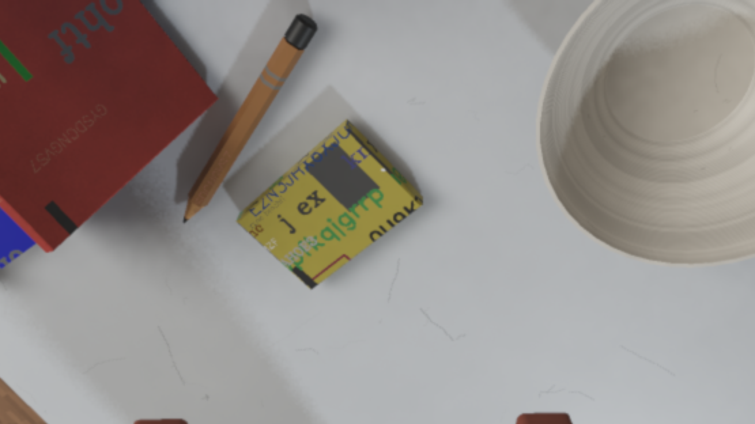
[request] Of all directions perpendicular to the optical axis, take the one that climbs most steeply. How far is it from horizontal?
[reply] ~28°.
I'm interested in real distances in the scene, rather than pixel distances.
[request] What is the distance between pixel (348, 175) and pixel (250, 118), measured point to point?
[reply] ~1.6 inches.
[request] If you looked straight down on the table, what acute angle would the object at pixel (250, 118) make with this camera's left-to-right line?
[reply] ~56°.
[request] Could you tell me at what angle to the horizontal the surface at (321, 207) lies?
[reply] ~0°.
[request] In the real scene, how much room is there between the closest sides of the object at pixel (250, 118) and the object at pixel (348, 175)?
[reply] ~0.5 inches.
